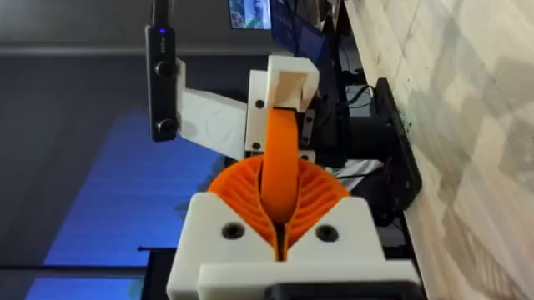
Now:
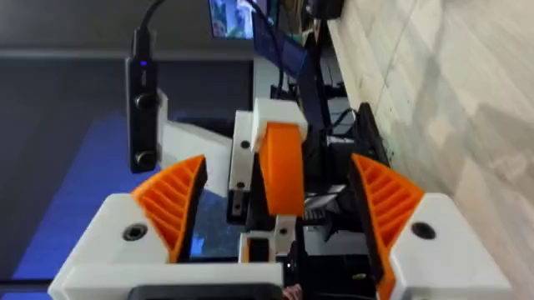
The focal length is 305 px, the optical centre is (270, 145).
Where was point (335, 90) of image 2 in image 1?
[353, 76]
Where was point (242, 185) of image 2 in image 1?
[258, 145]
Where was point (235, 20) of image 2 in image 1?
[253, 10]
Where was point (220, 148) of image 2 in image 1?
[236, 112]
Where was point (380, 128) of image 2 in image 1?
[398, 101]
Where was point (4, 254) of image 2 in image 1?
[37, 240]
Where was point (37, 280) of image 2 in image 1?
[66, 265]
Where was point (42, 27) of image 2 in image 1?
[70, 25]
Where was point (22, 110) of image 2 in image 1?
[52, 105]
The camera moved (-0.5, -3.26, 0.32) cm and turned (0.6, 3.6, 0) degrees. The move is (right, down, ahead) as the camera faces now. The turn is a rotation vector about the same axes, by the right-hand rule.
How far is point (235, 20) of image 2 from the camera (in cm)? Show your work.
Match in image 1: (253, 10)
Lens distortion: small
With the camera's turn undone = (253, 10) rotated by (-0.6, -3.6, 0) degrees = (234, 13)
Disparity in y = 13 - 20 = -7 px, too small to triangulate
Depth by eye ≈ 139.2 cm
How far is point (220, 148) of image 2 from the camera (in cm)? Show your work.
Match in image 1: (236, 112)
Lens distortion: small
With the camera's turn undone = (236, 112) rotated by (-0.6, -3.6, 0) degrees = (216, 115)
Disparity in y = 115 - 148 = -33 px
Pixels from centre = 115 - 145 = -30 px
Depth = (focal length * move down - pixels from centre * move ahead) / disparity = (305 * (-3.26) - (-30) * 0.32) / (-33) = (-994.3 - (-9.6)) / (-33) = -984.7 / (-33) = 29.8 cm
